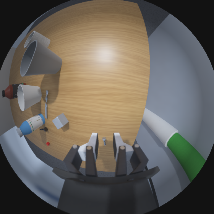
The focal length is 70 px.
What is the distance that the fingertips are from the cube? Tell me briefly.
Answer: Right now, the cube is 0.144 m from the gripper tips.
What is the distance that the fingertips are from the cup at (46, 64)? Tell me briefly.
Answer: Right now, the cup at (46, 64) is 0.188 m from the gripper tips.
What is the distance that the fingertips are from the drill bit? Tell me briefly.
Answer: Right now, the drill bit is 0.228 m from the gripper tips.
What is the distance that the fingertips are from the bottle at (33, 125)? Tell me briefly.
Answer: Right now, the bottle at (33, 125) is 0.254 m from the gripper tips.
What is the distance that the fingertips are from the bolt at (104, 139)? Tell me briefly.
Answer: Right now, the bolt at (104, 139) is 0.112 m from the gripper tips.
